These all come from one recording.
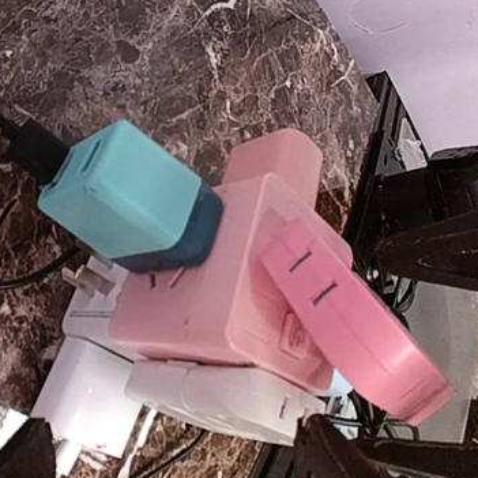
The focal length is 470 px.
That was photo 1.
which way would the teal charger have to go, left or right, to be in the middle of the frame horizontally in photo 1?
right
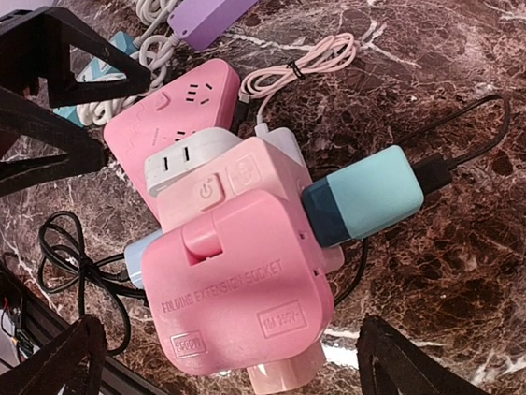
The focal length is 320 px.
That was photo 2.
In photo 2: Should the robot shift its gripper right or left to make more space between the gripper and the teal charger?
left
